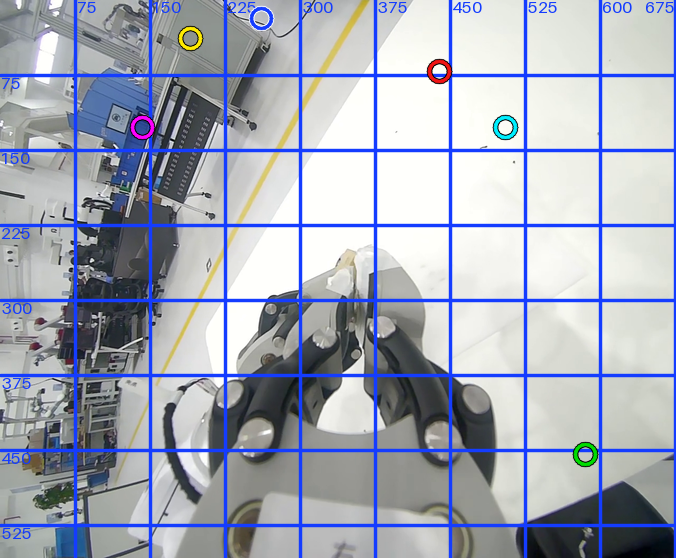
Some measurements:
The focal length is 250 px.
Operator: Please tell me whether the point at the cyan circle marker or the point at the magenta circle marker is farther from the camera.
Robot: The point at the magenta circle marker
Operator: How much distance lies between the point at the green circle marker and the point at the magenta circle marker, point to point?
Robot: ~319.8 centimeters
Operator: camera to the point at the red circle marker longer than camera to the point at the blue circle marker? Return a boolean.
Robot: False
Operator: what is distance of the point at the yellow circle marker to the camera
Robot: ~210.2 centimeters
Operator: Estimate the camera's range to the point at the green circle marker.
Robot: ~20.5 centimeters
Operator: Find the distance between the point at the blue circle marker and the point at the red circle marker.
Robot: ~368.0 centimeters
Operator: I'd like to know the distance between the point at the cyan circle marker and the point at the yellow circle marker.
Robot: ~309.4 centimeters
